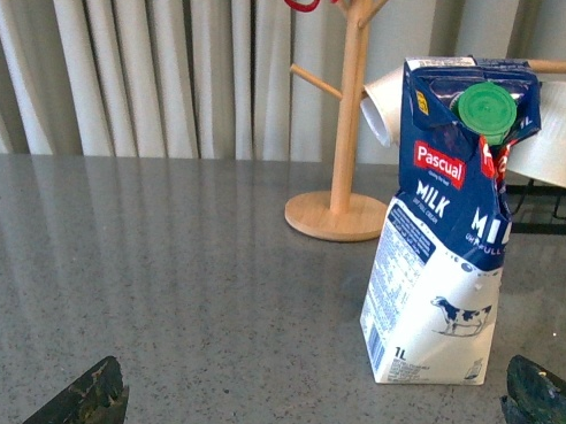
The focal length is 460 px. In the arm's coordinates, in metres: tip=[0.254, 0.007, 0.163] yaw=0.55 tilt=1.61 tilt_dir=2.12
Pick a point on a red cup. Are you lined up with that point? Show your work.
Red cup: pixel (307, 7)
Going straight down, the gripper lands: below the image
Offset right in the image ≈ 0.030 m
Offset up in the image ≈ 0.425 m
Image right, in the arm's axes = (cos(yaw), sin(yaw)) = (cos(0.55), sin(0.55)) = (0.853, 0.523)
Image up, in the arm's axes = (-sin(yaw), cos(yaw)) = (-0.523, 0.853)
Move = offset right · image right + offset up · image up = 0.030 · (0.853, 0.523) + 0.425 · (-0.523, 0.853) = (-0.197, 0.378) m
Goal = tip + move = (0.254, 0.007) + (-0.197, 0.378) = (0.057, 0.385) m
Distance to move = √((-0.197)² + 0.378²) = 0.426 m
Lined up (within 0.02 m)? 0.426 ≥ 0.02, so no
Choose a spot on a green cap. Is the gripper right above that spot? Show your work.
Green cap: pixel (487, 107)
Going straight down, the gripper lands: below the image
Offset right in the image ≈ 0.103 m
Offset up in the image ≈ 0.163 m
Image right, in the arm's axes = (cos(yaw), sin(yaw)) = (cos(0.55), sin(0.55)) = (0.853, 0.523)
Image up, in the arm's axes = (-sin(yaw), cos(yaw)) = (-0.523, 0.853)
Move = offset right · image right + offset up · image up = 0.103 · (0.853, 0.523) + 0.163 · (-0.523, 0.853) = (0.003, 0.193) m
Goal = tip + move = (0.254, 0.007) + (0.003, 0.193) = (0.257, 0.200) m
Distance to move = √(0.003² + 0.193²) = 0.193 m
Lined up (within 0.02 m)? 0.193 ≥ 0.02, so no
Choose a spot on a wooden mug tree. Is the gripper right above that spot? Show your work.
Wooden mug tree: pixel (338, 214)
Going straight down, the gripper lands: below the image
Offset right in the image ≈ 0.080 m
Offset up in the image ≈ 0.414 m
Image right, in the arm's axes = (cos(yaw), sin(yaw)) = (cos(0.55), sin(0.55)) = (0.853, 0.523)
Image up, in the arm's axes = (-sin(yaw), cos(yaw)) = (-0.523, 0.853)
Move = offset right · image right + offset up · image up = 0.080 · (0.853, 0.523) + 0.414 · (-0.523, 0.853) = (-0.148, 0.395) m
Goal = tip + move = (0.254, 0.007) + (-0.148, 0.395) = (0.106, 0.402) m
Distance to move = √((-0.148)² + 0.395²) = 0.422 m
Lined up (within 0.02 m)? 0.422 ≥ 0.02, so no
